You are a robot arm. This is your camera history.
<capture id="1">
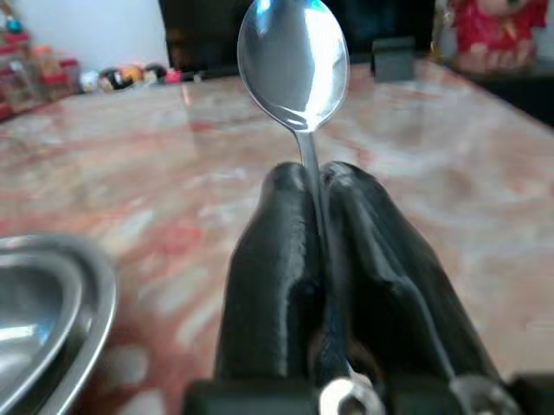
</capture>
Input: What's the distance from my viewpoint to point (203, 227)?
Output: Seen from the camera, point (203, 227) lies at a depth of 27.4 cm.
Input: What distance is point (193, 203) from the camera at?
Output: From the lens, point (193, 203) is about 31.3 cm away.
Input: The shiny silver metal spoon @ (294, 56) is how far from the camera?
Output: The range from the camera to the shiny silver metal spoon @ (294, 56) is 11.7 cm.
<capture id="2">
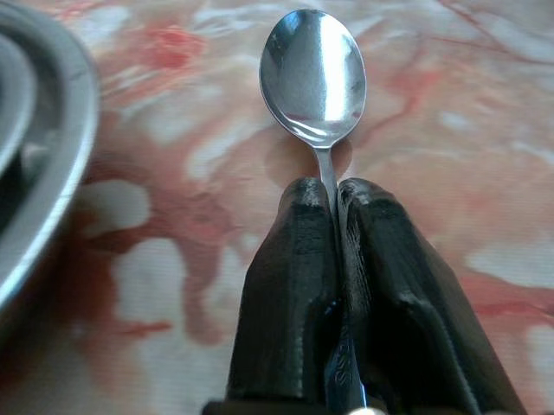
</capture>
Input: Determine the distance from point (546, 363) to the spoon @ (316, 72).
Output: The segment joining point (546, 363) and the spoon @ (316, 72) has a length of 11.5 cm.
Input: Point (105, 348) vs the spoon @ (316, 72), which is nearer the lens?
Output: Of the spoon @ (316, 72) and point (105, 348), the one nearer the lens is point (105, 348).
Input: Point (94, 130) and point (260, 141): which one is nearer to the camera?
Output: The nearer to the camera, of point (94, 130) and point (260, 141), is point (94, 130).
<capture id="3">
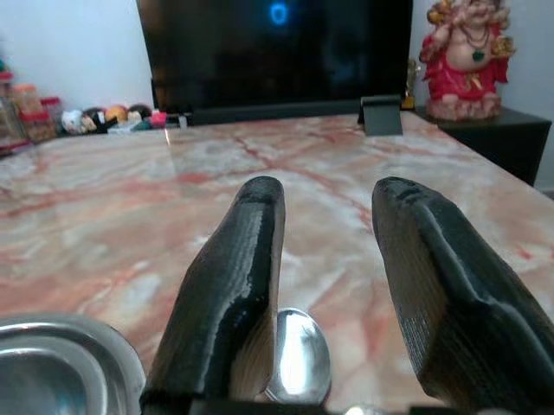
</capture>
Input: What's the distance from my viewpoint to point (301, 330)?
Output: The depth of point (301, 330) is 21.4 cm.
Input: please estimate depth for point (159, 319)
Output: The picture puts point (159, 319) at a depth of 24.2 cm.
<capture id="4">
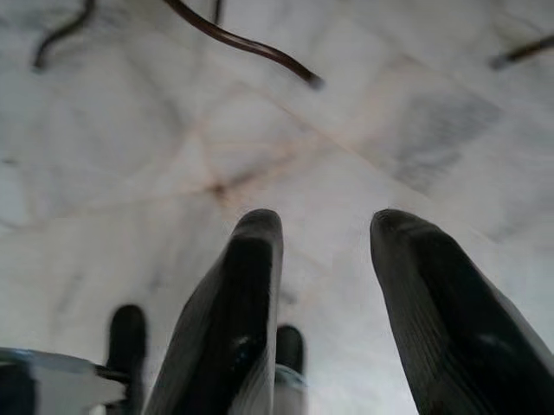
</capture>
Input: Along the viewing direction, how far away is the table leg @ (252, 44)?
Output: Measured from the camera, the table leg @ (252, 44) is 68.5 cm away.
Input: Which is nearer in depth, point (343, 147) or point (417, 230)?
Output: Of point (343, 147) and point (417, 230), the camera is closer to point (417, 230).
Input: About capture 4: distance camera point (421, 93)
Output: Point (421, 93) sits 80.1 cm from the camera.
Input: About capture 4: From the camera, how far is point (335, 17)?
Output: The camera sees point (335, 17) at a depth of 85.2 cm.
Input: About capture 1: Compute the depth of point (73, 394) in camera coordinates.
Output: From where the picture was taken, point (73, 394) is about 11.2 cm away.
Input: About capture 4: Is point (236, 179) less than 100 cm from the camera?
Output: Yes.
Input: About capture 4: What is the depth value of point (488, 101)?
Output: Along the camera's viewing axis, point (488, 101) is 80.0 cm out.
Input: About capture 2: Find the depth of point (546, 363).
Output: Point (546, 363) lies at roughly 8.5 cm from the camera.
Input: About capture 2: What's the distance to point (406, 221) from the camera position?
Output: The scene depth at point (406, 221) is 7.3 cm.
